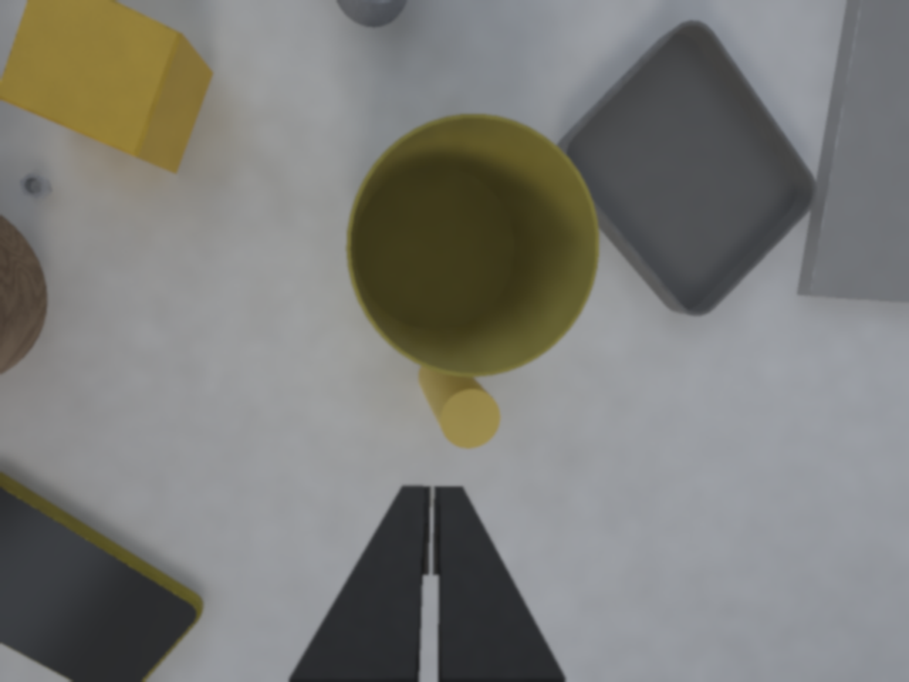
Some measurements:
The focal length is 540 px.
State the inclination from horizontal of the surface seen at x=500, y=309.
about 88 degrees
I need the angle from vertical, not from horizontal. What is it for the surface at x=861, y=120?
about 90 degrees
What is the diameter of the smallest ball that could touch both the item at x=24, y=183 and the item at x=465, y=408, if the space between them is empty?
about 18.9 cm
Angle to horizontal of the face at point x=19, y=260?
about 86 degrees
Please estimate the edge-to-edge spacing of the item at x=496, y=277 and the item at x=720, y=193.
about 3.2 cm
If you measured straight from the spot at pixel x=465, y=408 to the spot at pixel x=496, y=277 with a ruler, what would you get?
about 9.2 cm
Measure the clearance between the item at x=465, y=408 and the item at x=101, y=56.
about 15.0 cm
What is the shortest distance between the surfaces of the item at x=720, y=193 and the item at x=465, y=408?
about 10.6 cm
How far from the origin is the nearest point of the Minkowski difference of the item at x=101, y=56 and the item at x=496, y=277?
about 8.2 cm
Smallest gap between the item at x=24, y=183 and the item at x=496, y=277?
about 13.5 cm
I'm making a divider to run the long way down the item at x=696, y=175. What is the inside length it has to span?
about 12.3 cm
